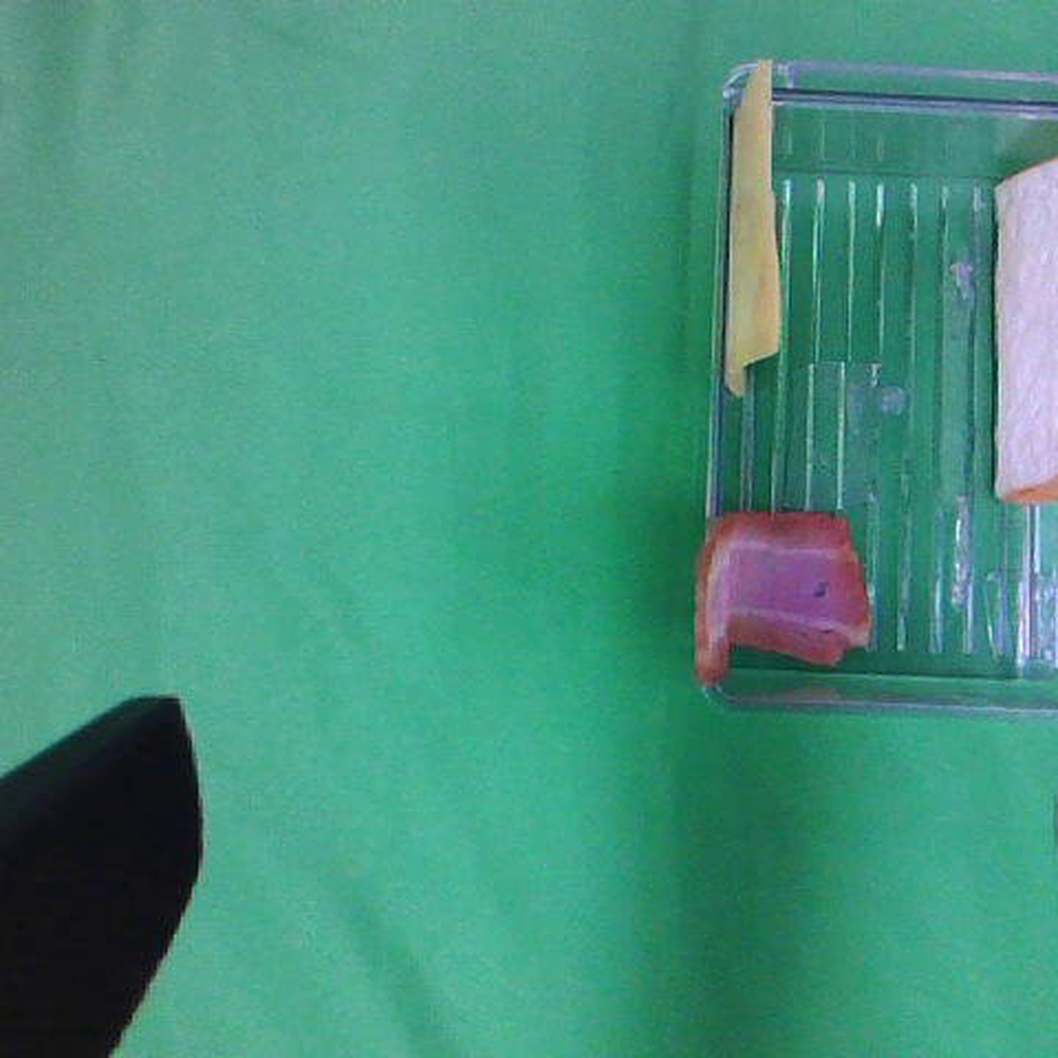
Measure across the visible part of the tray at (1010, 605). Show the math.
Physical size: about 20.9 cm
Edges: (932, 69), (932, 708)
Size in the image = 708 - 69 = 639 px
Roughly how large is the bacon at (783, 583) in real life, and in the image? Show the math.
Physical size: about 4.7 cm
Edges: (783, 512), (783, 653)
Size in the image = 653 - 512 = 141 px
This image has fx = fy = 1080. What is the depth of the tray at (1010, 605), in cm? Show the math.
Distance from the camera = focal length * physical size / size in the image = 1080 * 20.9 / 639 = 35.3 cm
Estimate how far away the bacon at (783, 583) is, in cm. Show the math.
Distance from the camera = focal length * physical size / size in the image = 1080 * 4.7 / 141 = 36.0 cm
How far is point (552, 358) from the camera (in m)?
0.37
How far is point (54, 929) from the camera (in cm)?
9.2
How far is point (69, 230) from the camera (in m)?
0.37
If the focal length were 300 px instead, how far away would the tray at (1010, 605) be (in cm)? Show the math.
Distance from the camera = focal length * physical size / size in the image = 300 * 20.9 / 639 = 9.8 cm
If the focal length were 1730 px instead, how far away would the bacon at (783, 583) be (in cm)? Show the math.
Distance from the camera = focal length * physical size / size in the image = 1730 * 4.7 / 141 = 57.7 cm
